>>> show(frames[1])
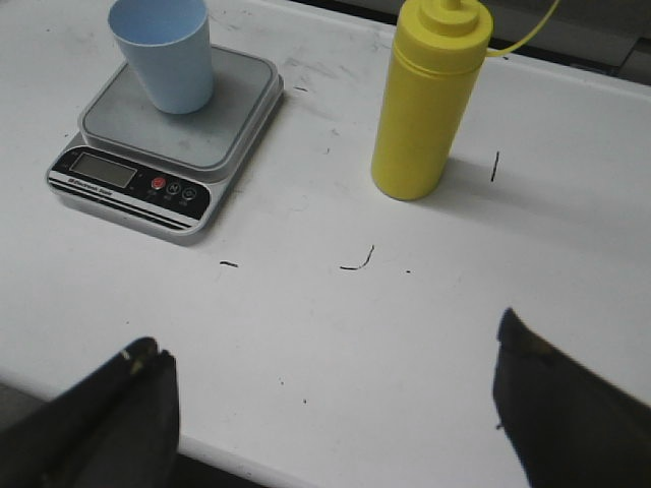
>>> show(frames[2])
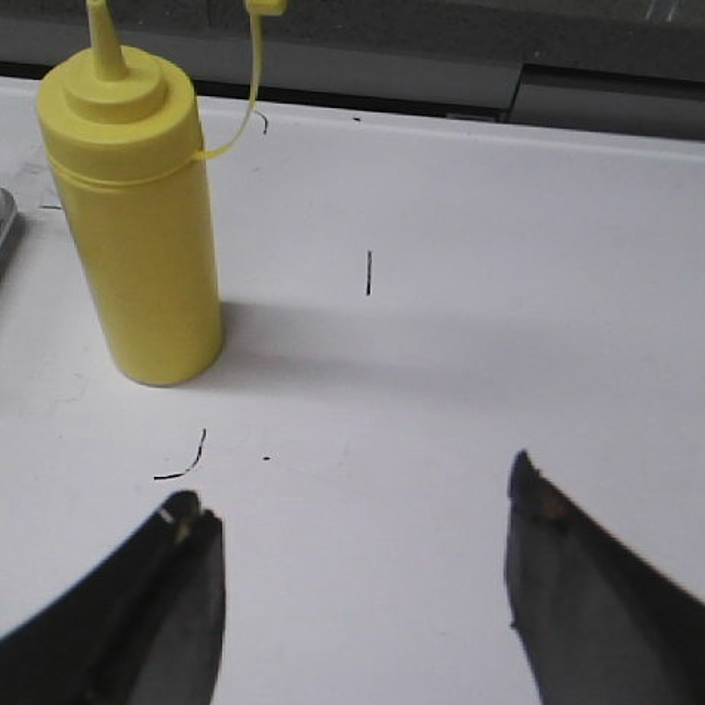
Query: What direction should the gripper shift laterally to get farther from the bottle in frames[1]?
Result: left
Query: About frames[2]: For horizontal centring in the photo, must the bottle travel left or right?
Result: right
